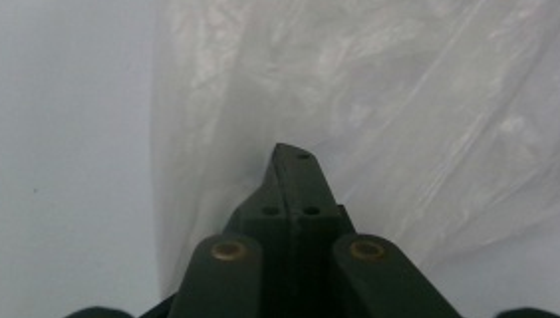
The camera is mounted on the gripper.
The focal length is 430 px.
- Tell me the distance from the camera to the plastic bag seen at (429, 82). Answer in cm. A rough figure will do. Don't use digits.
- thirteen centimetres
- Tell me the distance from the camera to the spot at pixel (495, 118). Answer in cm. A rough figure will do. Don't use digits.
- thirteen centimetres
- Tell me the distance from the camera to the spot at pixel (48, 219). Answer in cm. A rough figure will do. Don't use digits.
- eleven centimetres
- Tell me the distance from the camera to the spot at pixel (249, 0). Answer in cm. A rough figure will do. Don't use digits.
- twelve centimetres
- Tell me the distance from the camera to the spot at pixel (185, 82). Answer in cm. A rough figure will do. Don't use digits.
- eleven centimetres
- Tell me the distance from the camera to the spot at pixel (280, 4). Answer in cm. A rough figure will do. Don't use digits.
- twelve centimetres
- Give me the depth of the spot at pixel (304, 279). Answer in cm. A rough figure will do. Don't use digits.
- eight centimetres
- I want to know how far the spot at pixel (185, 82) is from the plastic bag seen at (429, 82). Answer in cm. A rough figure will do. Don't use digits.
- seven centimetres
